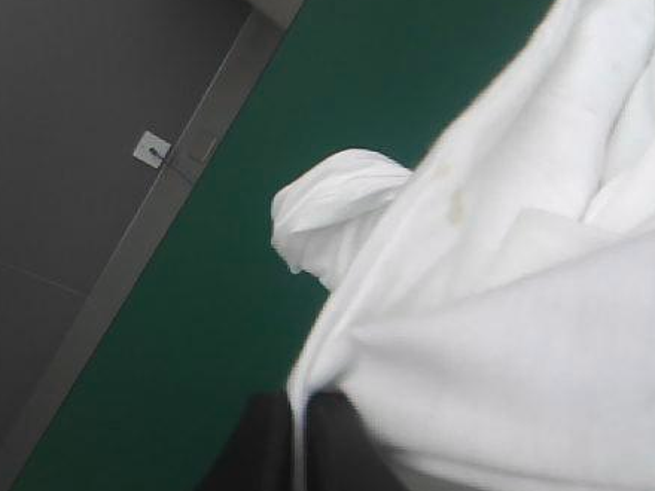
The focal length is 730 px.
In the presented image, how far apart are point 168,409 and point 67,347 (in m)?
1.702

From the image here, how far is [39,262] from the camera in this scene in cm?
191.0

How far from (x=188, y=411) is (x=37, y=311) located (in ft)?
5.426

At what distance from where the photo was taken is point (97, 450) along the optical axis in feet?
1.855

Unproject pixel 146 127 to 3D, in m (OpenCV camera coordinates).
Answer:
(-0.470, -0.308, 1.893)

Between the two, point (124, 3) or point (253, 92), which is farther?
point (124, 3)

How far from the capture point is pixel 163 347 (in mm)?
560

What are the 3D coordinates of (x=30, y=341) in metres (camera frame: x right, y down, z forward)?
(-0.837, 0.271, 2.036)

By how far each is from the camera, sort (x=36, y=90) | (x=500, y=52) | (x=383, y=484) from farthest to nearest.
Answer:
(x=36, y=90), (x=500, y=52), (x=383, y=484)

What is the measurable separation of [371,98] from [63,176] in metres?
1.503

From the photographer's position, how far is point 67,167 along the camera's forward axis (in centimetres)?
183.5

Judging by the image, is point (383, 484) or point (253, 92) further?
point (253, 92)

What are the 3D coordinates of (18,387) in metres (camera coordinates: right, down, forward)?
(-0.893, 0.412, 2.088)

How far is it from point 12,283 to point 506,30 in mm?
1761

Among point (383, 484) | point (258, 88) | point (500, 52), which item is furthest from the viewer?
point (258, 88)

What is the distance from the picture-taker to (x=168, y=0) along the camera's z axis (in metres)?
1.779

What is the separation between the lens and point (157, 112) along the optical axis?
1.889m

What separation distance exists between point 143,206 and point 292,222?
1748mm

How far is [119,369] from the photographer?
0.592m

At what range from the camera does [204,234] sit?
0.588m

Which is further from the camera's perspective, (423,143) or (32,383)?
(32,383)

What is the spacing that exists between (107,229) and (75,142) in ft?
0.884

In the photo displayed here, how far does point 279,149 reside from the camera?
22.14 inches
